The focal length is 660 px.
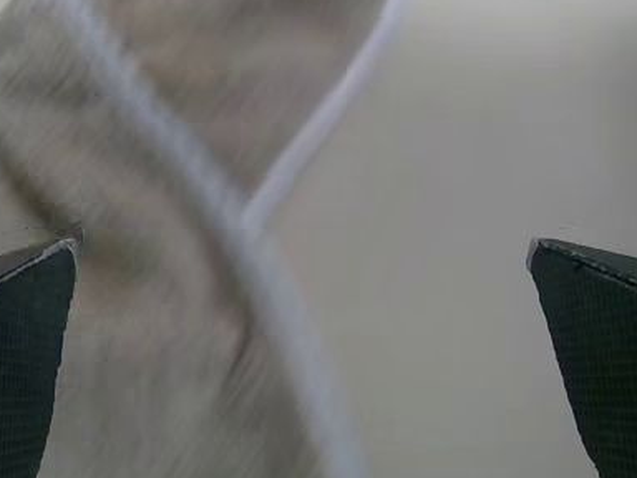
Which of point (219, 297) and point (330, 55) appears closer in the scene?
point (219, 297)

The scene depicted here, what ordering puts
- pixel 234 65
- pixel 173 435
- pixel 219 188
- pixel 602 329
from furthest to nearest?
pixel 234 65
pixel 219 188
pixel 173 435
pixel 602 329

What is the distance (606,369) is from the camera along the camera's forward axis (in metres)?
0.087

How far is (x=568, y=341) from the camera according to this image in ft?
0.317

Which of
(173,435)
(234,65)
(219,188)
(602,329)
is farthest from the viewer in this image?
(234,65)

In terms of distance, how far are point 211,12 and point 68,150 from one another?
0.123m

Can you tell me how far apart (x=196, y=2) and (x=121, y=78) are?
0.373 ft

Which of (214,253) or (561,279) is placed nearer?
(561,279)

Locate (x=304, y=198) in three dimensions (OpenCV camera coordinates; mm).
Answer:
(-5, -13, 212)

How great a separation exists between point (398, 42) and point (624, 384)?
0.220 meters

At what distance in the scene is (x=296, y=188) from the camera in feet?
0.704

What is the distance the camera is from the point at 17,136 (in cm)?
19.4

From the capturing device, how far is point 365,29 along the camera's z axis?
28.4 centimetres

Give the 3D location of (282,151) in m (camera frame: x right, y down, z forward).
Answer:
(-0.013, -0.030, 0.226)

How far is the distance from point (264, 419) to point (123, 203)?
77 mm

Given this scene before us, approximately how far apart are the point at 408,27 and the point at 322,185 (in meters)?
0.109

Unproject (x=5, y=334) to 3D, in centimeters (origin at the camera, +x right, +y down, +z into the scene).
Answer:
(-3.6, 1.1, 7.2)

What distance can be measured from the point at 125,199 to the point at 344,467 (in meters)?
0.097

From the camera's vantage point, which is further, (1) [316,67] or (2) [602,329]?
(1) [316,67]

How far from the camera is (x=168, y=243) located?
188 mm

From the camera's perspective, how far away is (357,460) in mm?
153

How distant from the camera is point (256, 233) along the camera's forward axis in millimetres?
198

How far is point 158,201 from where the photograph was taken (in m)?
0.193
